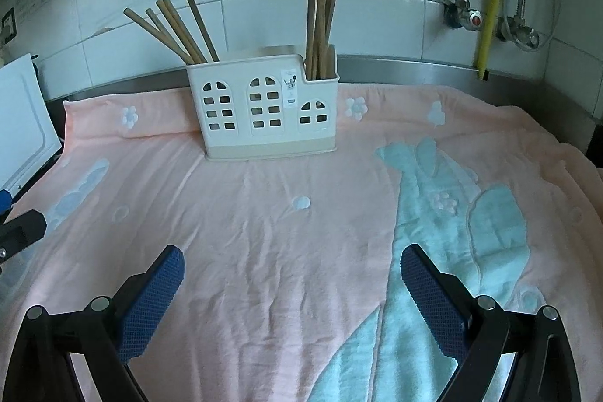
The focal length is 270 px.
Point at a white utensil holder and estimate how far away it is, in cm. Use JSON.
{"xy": [258, 108], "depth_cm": 33.9}
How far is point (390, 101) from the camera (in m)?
0.409
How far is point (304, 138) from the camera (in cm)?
36.9
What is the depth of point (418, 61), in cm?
39.6
